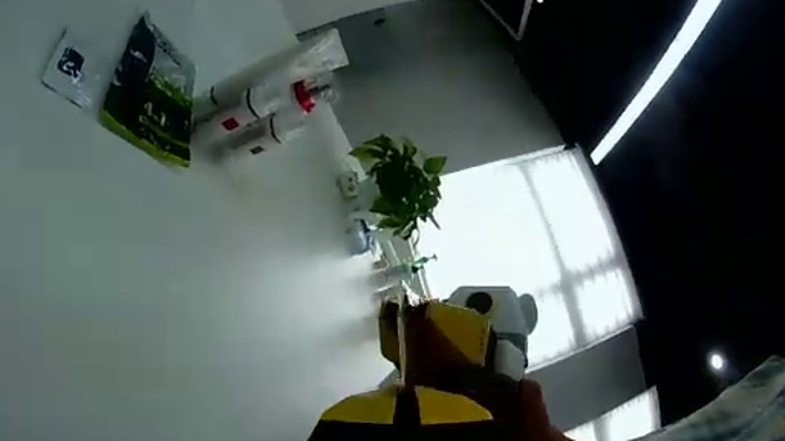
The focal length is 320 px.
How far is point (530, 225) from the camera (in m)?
2.499
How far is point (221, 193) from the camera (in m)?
0.328
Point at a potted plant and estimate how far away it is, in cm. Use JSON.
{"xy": [406, 199], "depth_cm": 109.3}
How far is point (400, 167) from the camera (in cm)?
109.5
